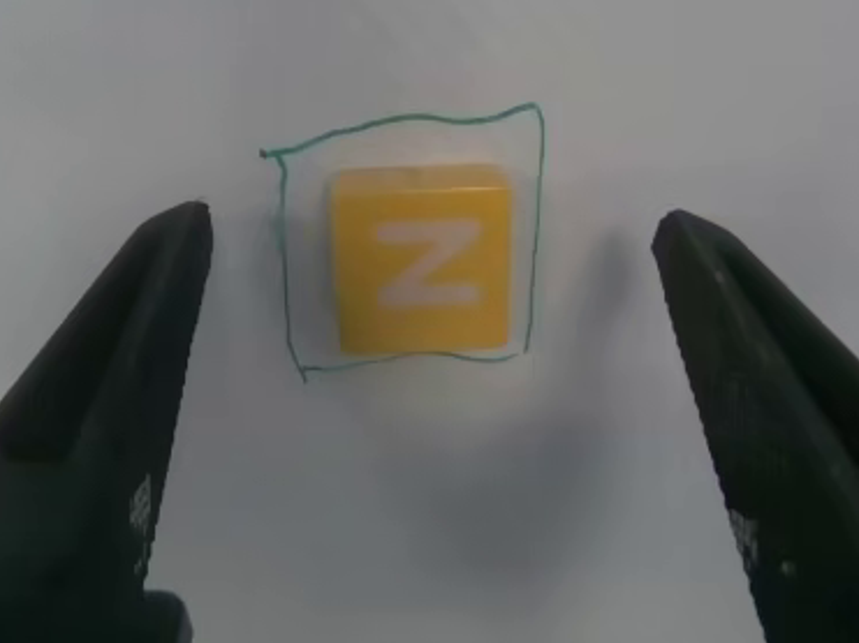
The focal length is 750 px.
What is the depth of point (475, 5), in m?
0.126
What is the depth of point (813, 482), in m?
0.079
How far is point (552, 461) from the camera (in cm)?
16.1
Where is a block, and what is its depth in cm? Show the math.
Pixel: (420, 216)
Endpoints: (418, 168), (425, 351)
Span in pixels = √((425 − 418)² + (351 − 168)²) = 183 px
Physical span ≈ 3.2 cm
Distance = focal length × physical span ÷ span in pixels = 750 × 3.2 ÷ 183 = 13.1 cm
